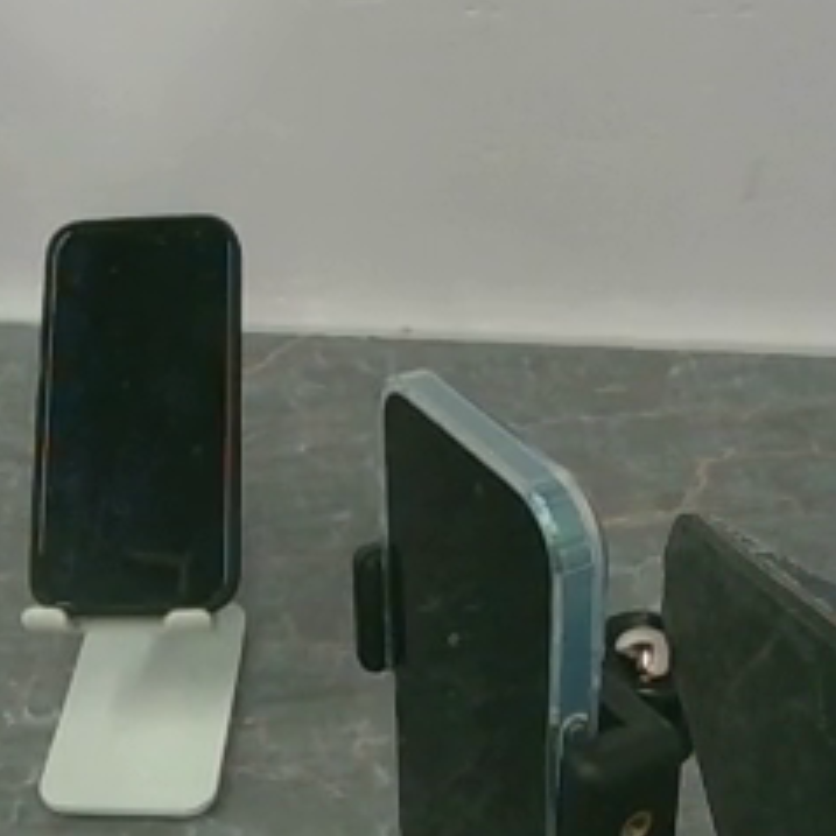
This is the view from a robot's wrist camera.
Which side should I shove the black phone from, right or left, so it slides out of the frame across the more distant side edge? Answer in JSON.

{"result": "left"}

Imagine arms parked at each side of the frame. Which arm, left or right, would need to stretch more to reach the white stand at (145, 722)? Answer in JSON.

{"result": "right"}

